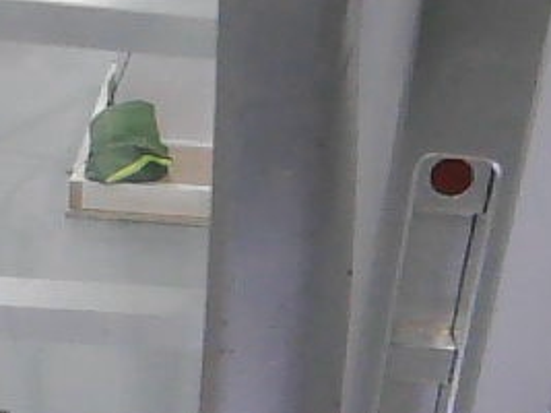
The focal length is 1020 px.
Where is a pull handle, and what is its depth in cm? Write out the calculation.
Position in the image: (452, 188)
Endpoints: (392, 326), (467, 339)
Apparent span = √((467 − 392)² + (339 − 326)²) = 76 px
Actual span ≈ 1.7 cm
Distance = focal length × actual span / apparent span = 1020 × 1.7 / 76 = 22.8 cm
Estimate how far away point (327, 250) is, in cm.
16.8
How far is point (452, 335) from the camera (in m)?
0.219
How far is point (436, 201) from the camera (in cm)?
20.9
